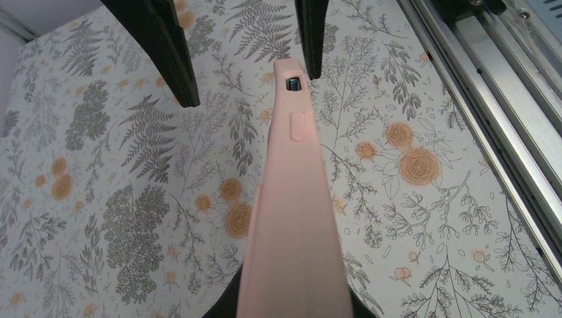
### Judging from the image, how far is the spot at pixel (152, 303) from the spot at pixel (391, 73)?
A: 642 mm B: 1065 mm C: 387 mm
C

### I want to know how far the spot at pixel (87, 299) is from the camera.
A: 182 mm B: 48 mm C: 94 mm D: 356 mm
D

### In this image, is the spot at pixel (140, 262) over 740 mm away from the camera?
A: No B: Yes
A

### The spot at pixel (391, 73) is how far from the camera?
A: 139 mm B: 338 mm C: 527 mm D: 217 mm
B

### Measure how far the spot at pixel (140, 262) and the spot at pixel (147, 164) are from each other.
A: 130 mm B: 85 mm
A

